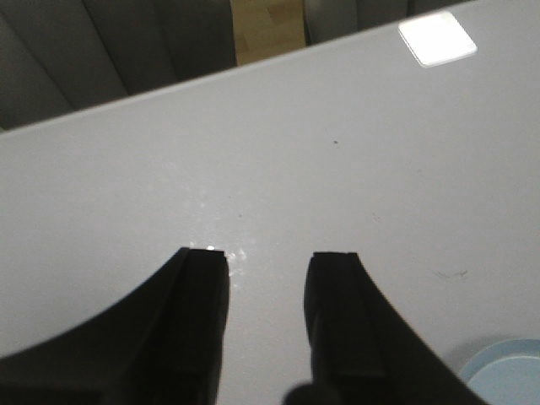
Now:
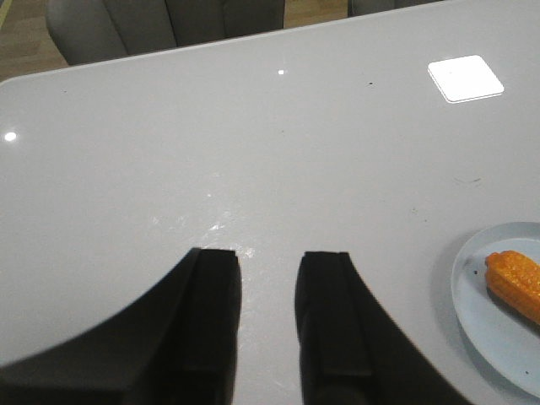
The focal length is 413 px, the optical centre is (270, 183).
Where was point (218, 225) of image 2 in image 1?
hidden
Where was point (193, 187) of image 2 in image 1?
hidden
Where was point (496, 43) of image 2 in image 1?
[471, 72]
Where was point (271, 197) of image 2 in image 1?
hidden
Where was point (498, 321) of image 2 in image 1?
out of view
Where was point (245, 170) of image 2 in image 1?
hidden
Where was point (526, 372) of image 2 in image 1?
out of view
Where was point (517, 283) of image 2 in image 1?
out of view
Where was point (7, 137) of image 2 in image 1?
out of view
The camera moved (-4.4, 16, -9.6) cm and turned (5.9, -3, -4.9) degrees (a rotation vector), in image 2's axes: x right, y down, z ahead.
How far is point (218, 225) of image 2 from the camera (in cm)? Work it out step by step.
Match in image 1: hidden, so can't triangulate
Depth by eye ≈ 51.6 cm
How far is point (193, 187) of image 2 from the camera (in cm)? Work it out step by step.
Match in image 1: hidden, so can't triangulate
Depth by eye ≈ 55.7 cm
